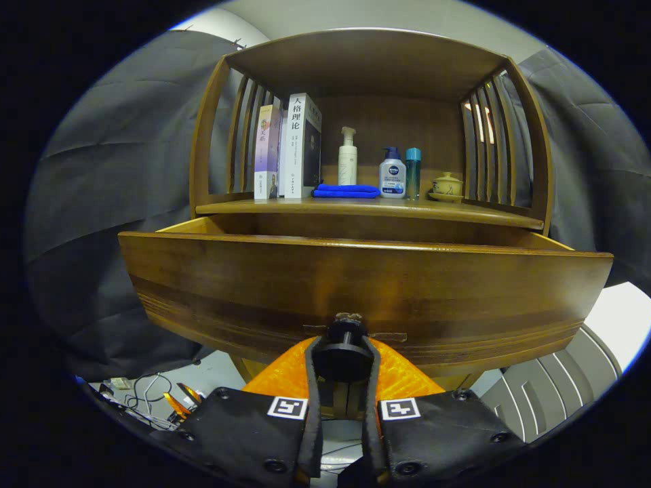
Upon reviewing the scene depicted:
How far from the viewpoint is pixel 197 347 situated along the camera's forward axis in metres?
0.876

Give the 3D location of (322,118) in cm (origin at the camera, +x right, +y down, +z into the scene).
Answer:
(-2.0, -41.5, 54.8)

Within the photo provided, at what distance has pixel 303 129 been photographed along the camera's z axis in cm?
38.5

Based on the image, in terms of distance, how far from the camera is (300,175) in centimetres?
40.7

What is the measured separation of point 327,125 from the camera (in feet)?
1.803

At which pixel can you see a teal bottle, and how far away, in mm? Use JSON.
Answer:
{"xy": [413, 173], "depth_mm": 452}

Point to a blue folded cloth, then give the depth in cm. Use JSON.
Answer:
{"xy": [346, 192], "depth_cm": 43.5}

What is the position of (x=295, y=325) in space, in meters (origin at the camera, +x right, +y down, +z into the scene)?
(-0.024, 0.071, 0.159)

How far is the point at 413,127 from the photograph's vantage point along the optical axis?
500 mm

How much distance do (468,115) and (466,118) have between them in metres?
0.013

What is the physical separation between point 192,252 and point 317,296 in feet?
0.358

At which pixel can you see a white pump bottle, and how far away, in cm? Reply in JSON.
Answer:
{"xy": [348, 159], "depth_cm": 47.0}

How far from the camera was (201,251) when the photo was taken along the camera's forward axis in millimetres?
156

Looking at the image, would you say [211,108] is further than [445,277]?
Yes

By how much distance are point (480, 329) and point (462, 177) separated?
0.532m

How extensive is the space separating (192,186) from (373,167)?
444 millimetres

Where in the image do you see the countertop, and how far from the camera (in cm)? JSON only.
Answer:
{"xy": [485, 213], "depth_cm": 22.8}

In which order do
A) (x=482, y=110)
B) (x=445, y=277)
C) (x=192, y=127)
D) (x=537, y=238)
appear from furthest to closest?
1. (x=192, y=127)
2. (x=482, y=110)
3. (x=537, y=238)
4. (x=445, y=277)

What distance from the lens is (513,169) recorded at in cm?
26.7

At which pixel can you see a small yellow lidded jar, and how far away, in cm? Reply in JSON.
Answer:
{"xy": [447, 185], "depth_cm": 44.2}

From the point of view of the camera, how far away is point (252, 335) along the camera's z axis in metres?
0.169

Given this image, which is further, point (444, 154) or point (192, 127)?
point (192, 127)
